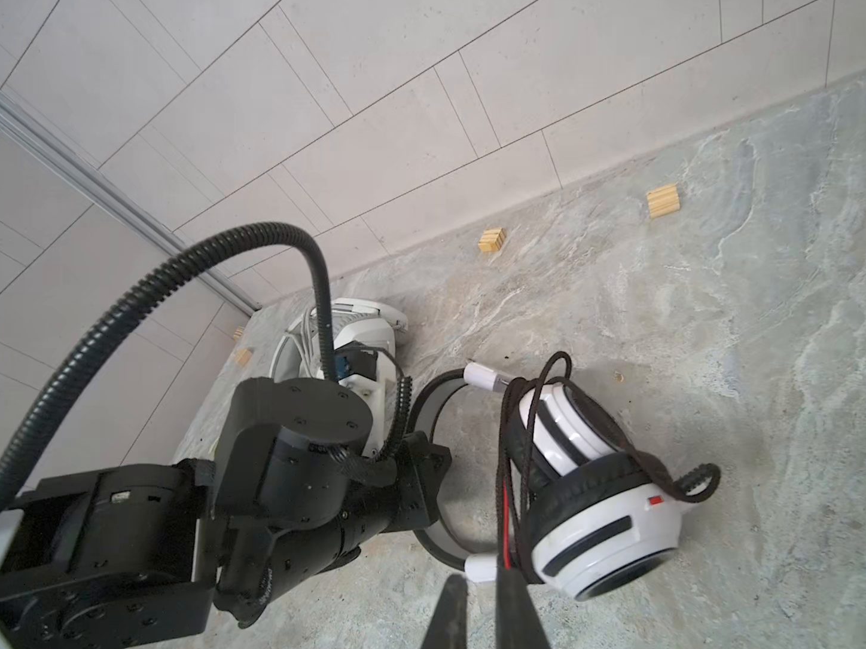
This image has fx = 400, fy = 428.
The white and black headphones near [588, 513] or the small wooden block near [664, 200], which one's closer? the white and black headphones
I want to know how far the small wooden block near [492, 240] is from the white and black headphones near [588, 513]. 42.3 cm
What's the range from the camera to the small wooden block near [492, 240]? 56.1 cm
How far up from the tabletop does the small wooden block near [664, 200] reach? 1.5 cm
